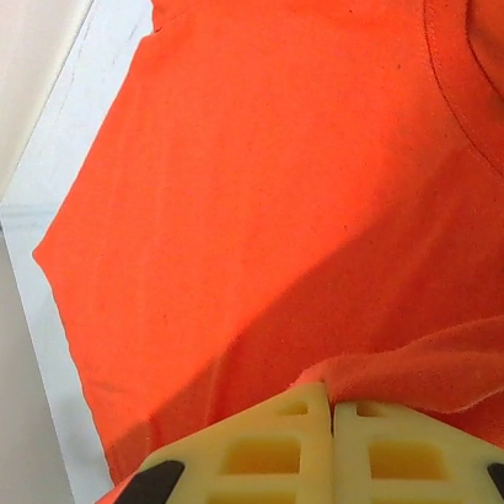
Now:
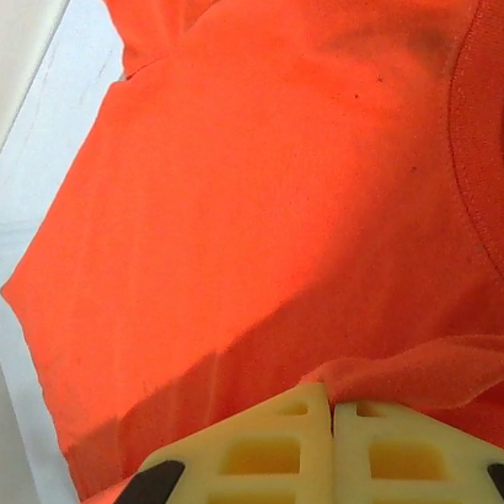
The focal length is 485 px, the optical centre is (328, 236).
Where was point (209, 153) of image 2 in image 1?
[227, 87]
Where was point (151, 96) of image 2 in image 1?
[177, 46]
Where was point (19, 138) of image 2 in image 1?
[54, 109]
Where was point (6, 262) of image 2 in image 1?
[40, 229]
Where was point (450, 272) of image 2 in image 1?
[429, 148]
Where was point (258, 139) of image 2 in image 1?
[269, 66]
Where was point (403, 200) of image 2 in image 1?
[390, 95]
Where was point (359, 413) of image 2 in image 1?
on the gripper
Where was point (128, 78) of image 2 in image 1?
[156, 31]
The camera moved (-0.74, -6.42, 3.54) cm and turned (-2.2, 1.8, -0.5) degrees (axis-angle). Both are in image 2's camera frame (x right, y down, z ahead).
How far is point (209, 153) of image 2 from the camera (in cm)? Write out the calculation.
Same point in image 1: (227, 87)
Lens distortion: small
With the camera's turn undone = (227, 87) rotated by (2.2, -1.8, 0.5) degrees = (211, 64)
Parallax in y = 64 - 153 = -89 px
Pixels from centre = 64 - 236 = -172 px
Depth = (focal length · move down - pixels from centre · move ahead) / parallax = (485 · (-6.42) - (-172) · 3.54) / (-89) = (-3113.7 - (-608.88)) / (-89) = -2504.82 / (-89) = 28.1 cm
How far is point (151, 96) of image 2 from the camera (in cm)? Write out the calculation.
Same point in image 1: (177, 46)
Lens distortion: small
With the camera's turn undone = (177, 46) rotated by (2.2, -1.8, 0.5) degrees = (159, 21)
Parallax in y = 21 - 96 = -75 px
Pixels from centre = 21 - 236 = -215 px
Depth = (focal length · move down - pixels from centre · move ahead) / parallax = (485 · (-6.42) - (-215) · 3.54) / (-75) = (-3113.7 - (-761.1)) / (-75) = -2352.6 / (-75) = 31.4 cm
